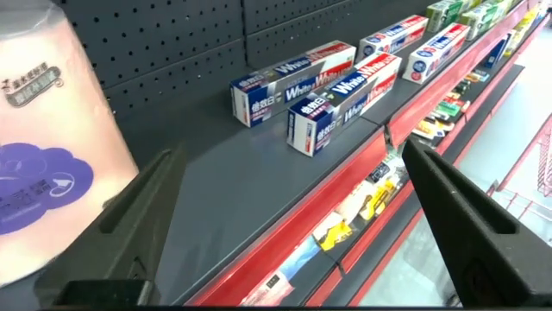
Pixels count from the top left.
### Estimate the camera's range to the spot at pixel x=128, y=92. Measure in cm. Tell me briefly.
Its depth is about 44.1 centimetres.

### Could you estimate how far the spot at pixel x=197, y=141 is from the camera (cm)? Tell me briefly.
Roughly 39.8 centimetres from the viewpoint.

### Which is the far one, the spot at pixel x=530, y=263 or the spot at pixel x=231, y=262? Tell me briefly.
the spot at pixel x=231, y=262

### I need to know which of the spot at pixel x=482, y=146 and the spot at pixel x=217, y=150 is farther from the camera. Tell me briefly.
The spot at pixel x=482, y=146 lies farther out.

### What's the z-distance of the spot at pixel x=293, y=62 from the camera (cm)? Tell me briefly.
Estimated at 43.1 centimetres.

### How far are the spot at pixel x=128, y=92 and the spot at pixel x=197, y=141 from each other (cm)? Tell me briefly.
Approximately 15.0 centimetres.

